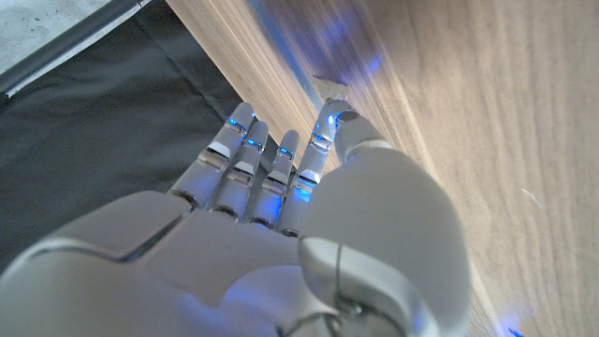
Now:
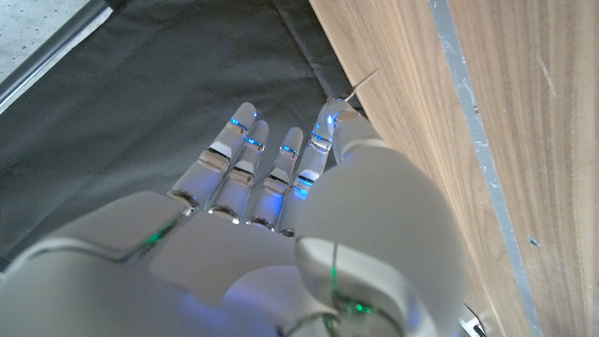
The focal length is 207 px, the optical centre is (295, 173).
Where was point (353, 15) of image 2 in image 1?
[270, 108]
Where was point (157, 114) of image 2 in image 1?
[57, 217]
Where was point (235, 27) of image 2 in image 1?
[156, 114]
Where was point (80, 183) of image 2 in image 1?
out of view
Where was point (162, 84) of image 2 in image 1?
[64, 182]
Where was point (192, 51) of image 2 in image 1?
[104, 142]
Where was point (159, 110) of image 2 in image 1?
[60, 212]
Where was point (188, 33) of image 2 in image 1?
[98, 125]
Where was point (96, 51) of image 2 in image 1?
out of view
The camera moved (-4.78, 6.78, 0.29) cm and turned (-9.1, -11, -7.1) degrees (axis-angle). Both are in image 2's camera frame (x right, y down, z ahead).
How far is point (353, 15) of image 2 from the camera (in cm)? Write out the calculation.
In image 1: (270, 108)
Lens distortion: small, but non-square pixels can throw off triangulation
Estimated depth ≈ 29.8 cm
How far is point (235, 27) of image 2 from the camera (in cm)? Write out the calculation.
In image 1: (156, 114)
Lens distortion: small, but non-square pixels can throw off triangulation
Estimated depth ≈ 38.8 cm
